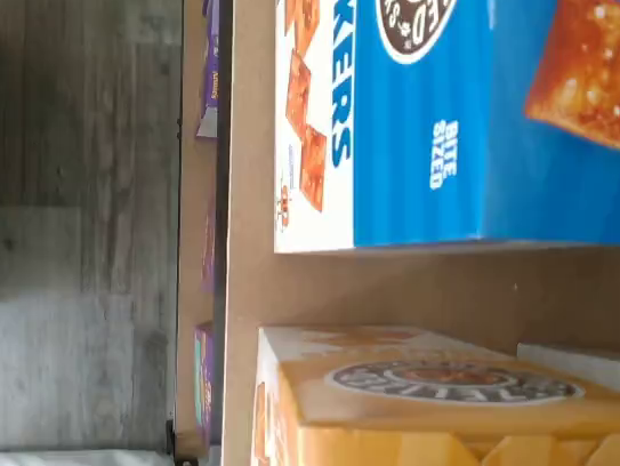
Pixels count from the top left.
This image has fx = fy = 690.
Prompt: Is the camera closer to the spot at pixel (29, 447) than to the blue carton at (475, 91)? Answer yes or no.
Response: No

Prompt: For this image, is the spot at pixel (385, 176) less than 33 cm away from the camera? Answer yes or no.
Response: Yes

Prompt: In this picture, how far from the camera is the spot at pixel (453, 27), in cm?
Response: It's roughly 13.8 cm from the lens.

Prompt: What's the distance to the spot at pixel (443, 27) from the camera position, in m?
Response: It's about 0.143 m away.

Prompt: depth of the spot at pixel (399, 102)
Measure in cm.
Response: It's 16.4 cm away.

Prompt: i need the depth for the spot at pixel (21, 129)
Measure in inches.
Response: Estimated at 38.9 in.

